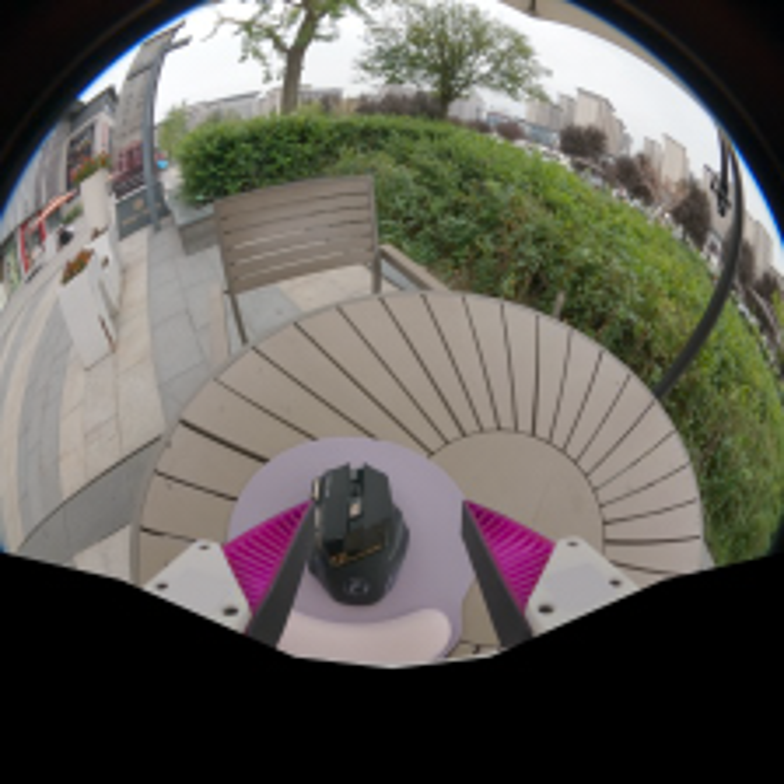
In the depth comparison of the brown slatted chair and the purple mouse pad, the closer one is the purple mouse pad.
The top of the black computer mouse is 5.1 cm above the tabletop.
